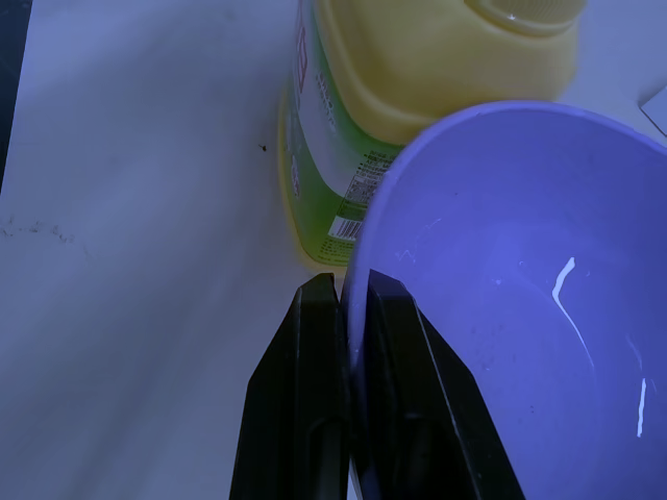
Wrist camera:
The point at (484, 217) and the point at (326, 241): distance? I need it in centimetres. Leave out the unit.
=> 6.9
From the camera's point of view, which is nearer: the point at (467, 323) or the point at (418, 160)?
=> point at (418, 160)
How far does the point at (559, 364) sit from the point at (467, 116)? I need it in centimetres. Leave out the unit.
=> 9.0
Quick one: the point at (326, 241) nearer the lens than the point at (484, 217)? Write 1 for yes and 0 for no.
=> 0
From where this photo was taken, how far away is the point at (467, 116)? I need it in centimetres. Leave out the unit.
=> 9.9
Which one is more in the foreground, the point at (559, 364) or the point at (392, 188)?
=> point at (392, 188)
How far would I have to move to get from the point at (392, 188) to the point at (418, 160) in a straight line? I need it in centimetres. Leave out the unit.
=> 1.4
